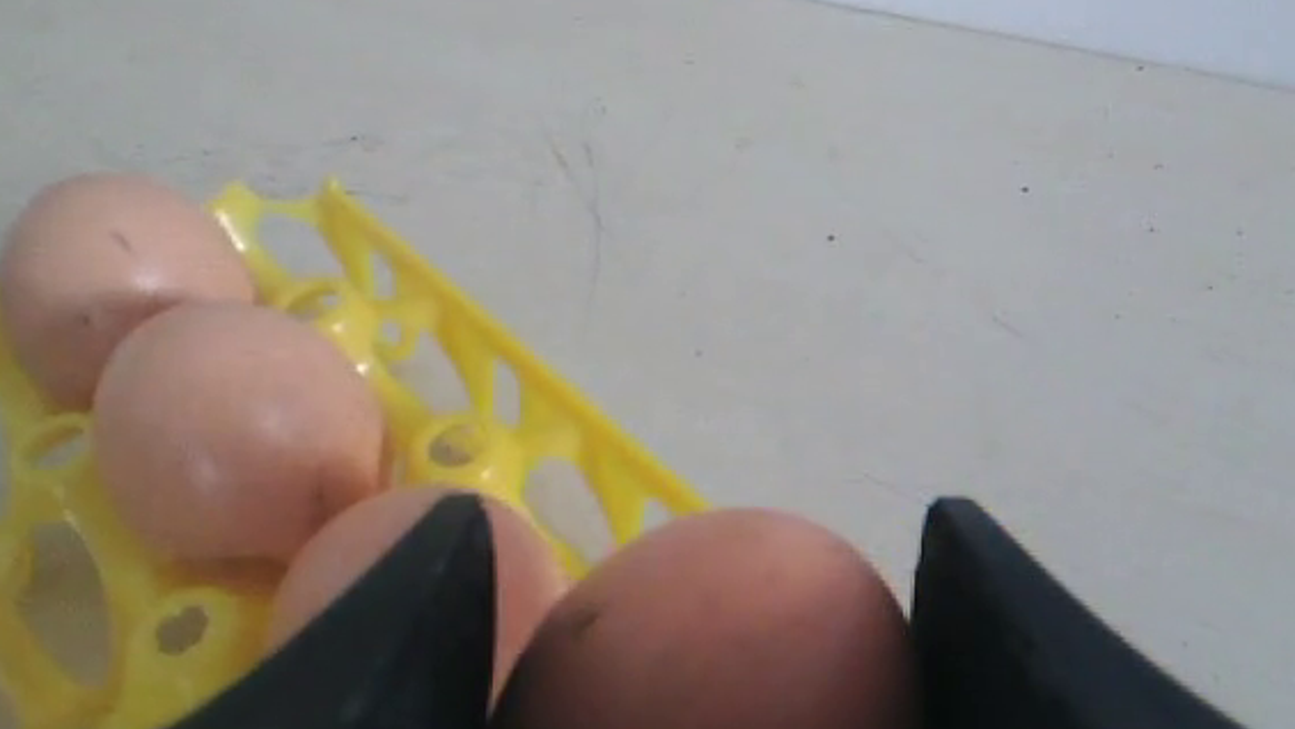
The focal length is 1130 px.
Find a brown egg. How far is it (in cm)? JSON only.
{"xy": [709, 711], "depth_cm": 9.4}
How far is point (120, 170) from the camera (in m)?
0.324
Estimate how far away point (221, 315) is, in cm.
18.2
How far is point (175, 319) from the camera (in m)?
0.181
